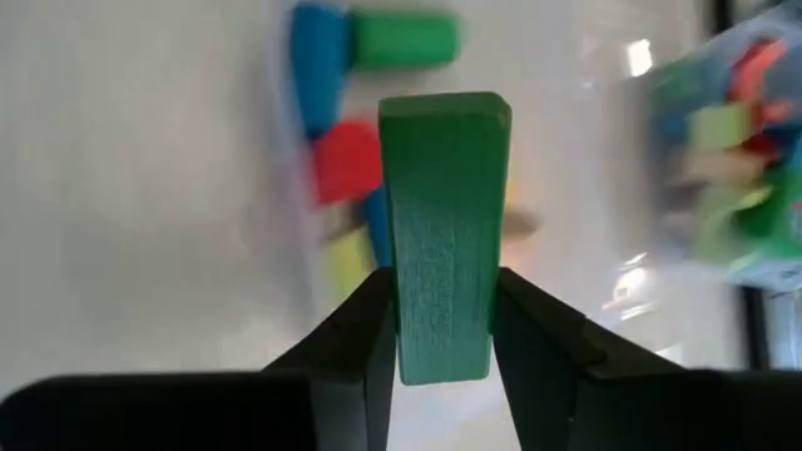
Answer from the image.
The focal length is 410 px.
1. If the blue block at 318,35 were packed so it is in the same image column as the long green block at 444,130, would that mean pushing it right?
yes
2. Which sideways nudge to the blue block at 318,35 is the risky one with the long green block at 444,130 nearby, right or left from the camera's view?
right
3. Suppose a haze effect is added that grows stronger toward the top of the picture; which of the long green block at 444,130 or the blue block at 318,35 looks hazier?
the blue block
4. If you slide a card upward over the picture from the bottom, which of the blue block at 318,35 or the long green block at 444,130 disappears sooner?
the long green block
